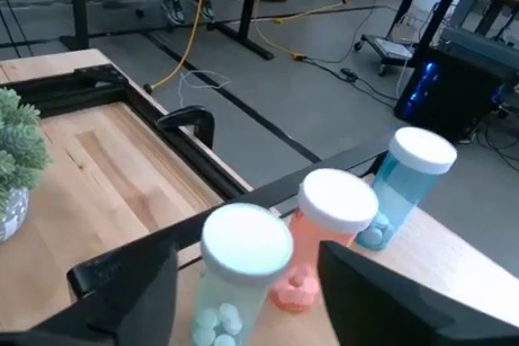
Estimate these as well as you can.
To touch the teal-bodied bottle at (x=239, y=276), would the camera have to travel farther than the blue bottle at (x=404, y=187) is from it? No.
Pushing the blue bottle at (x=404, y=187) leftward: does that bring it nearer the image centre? Yes.
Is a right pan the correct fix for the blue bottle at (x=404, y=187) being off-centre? Yes.
